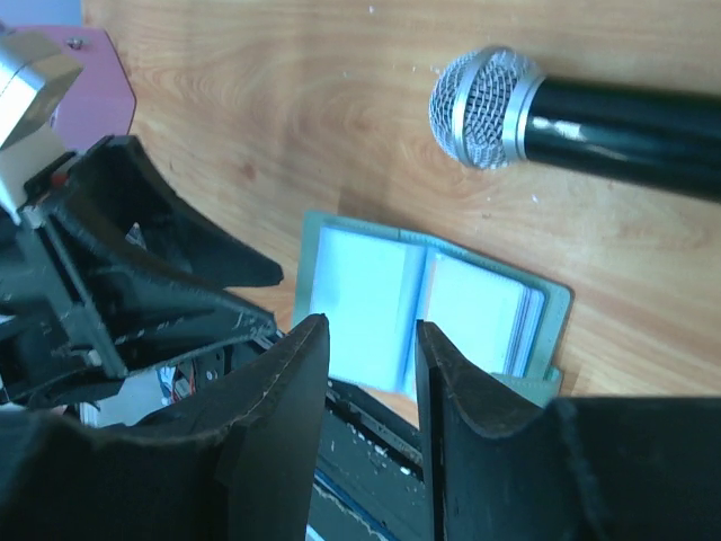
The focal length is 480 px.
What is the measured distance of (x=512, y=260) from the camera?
24.0 centimetres

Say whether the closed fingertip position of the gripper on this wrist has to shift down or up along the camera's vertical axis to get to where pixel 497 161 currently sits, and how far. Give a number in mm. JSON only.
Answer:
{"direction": "up", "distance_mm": 63}

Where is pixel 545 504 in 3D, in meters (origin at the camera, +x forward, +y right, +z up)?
(0.037, 0.015, -0.018)

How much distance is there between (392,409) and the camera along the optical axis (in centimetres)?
32.0

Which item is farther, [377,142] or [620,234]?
[377,142]

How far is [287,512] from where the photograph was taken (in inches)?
3.75

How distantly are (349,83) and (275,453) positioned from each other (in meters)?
0.257

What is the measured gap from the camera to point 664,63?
0.180m

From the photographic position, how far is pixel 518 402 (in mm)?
80

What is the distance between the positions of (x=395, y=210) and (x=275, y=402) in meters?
0.214

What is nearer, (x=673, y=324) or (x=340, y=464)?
(x=673, y=324)

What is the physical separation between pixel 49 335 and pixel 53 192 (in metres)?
0.231

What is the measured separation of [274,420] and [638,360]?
0.603 ft

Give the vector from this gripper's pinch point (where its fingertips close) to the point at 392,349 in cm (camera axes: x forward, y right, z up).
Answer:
(14.1, 1.7, -3.0)

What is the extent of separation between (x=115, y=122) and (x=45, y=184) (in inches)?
12.50

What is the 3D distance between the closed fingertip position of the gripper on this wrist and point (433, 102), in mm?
108

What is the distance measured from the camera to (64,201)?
0.713 ft

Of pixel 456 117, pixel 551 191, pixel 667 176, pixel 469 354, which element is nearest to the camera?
pixel 667 176

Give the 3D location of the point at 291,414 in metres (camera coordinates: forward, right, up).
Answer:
(0.097, -0.014, -0.028)

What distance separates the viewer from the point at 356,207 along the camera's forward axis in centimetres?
31.0

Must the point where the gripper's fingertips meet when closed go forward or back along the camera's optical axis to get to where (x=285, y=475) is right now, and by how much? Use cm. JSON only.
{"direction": "back", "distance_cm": 5.6}

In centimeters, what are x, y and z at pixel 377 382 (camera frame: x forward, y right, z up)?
(30.0, 1.1, -6.9)

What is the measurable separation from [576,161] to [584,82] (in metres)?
0.029

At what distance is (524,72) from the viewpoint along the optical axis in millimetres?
182

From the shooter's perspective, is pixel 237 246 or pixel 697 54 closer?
pixel 697 54

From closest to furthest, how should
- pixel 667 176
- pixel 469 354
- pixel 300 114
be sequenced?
pixel 667 176
pixel 469 354
pixel 300 114

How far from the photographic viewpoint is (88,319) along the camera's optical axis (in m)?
0.241
